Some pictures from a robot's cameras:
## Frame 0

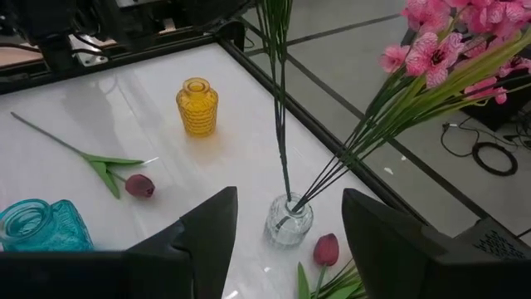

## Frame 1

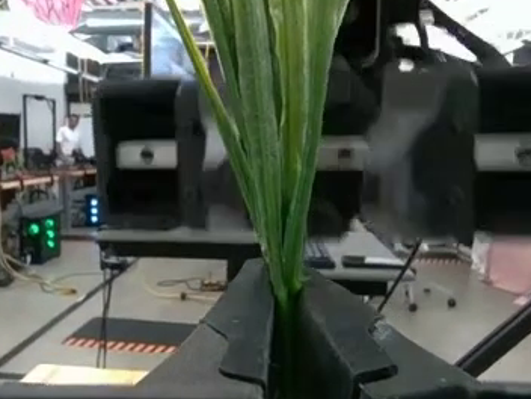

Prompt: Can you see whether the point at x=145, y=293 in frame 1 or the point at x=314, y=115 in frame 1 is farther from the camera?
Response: The point at x=145, y=293 in frame 1.

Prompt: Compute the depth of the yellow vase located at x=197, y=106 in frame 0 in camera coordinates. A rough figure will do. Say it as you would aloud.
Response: Forty-six centimetres.

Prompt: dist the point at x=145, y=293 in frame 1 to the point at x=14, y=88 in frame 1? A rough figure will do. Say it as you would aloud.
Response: Three hundred ten centimetres.

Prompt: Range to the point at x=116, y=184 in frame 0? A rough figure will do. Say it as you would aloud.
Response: Forty-three centimetres.

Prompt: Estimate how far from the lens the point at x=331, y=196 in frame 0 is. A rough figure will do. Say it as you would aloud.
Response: Forty-six centimetres.

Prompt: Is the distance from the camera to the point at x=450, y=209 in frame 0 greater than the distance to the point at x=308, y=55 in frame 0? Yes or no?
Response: No.

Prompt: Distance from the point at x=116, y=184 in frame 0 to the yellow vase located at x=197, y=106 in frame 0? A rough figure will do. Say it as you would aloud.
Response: Eighteen centimetres.

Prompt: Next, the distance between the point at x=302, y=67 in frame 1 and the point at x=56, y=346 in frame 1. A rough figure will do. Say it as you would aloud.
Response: Three hundred thirty-one centimetres.

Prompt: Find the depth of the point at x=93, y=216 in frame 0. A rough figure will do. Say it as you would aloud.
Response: Thirty-nine centimetres.

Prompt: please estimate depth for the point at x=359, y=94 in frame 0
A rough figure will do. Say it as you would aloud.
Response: Two hundred six centimetres.

